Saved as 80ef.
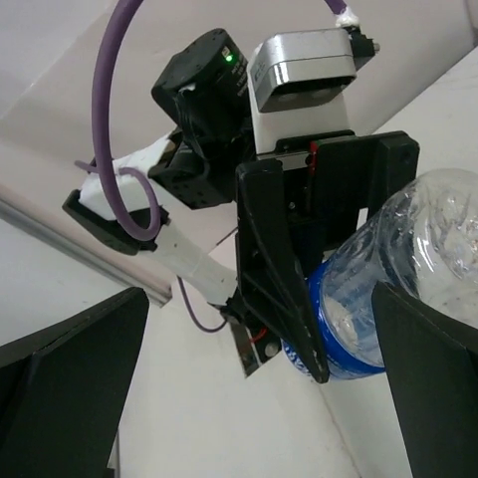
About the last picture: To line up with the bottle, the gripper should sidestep right.
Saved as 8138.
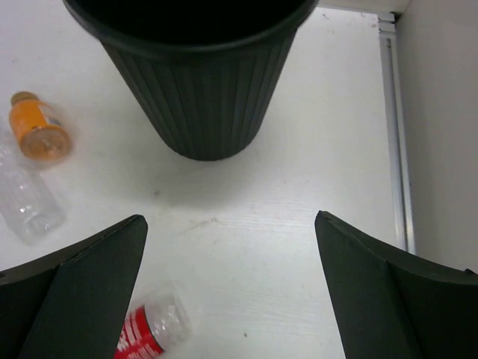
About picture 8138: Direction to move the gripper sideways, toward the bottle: left.
